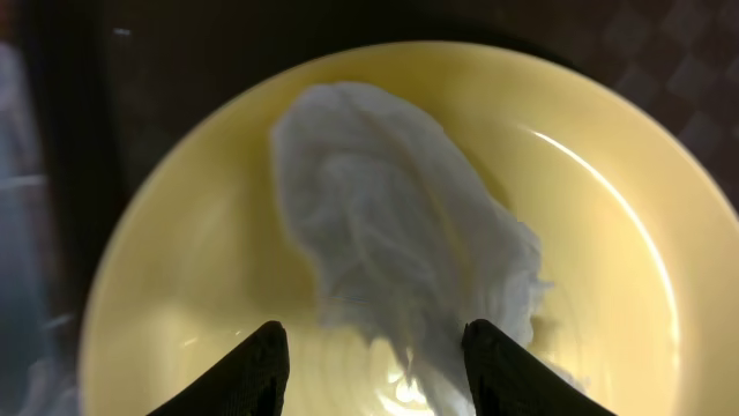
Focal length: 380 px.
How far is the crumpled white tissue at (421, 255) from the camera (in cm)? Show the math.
Actual size ≈ 9.3 cm
Edge pixels: (271, 135), (529, 342)
Apparent size = √((529 − 271)² + (342 − 135)²) = 331 px
Depth = focal length × actual size ÷ apparent size = 380 × 9.3 ÷ 331 = 10.7 cm
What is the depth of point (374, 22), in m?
0.11
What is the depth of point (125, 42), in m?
0.12
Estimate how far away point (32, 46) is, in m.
0.11
